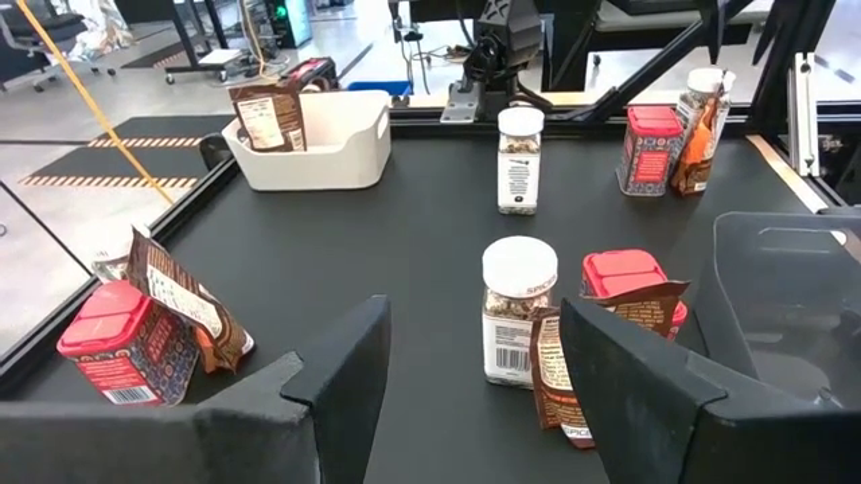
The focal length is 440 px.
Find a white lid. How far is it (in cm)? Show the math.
Pixel: (518, 260)
Endpoints: (483, 267), (557, 267)
Size in pixels = 557 - 483 = 74 px
True size ≈ 4.4 cm
Depth = focal length × true size / size in pixels = 440 × 4.4 / 74 = 26.2 cm
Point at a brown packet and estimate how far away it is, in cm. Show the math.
Pixel: (156, 274)
Endpoints: (132, 246), (237, 364)
Size in pixels = √((237 - 132)² + (364 - 246)²) = 158 px
True size ≈ 11.6 cm
Depth = focal length × true size / size in pixels = 440 × 11.6 / 158 = 32.3 cm
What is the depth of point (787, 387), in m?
0.30
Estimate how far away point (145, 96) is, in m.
3.91
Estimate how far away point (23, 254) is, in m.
2.07
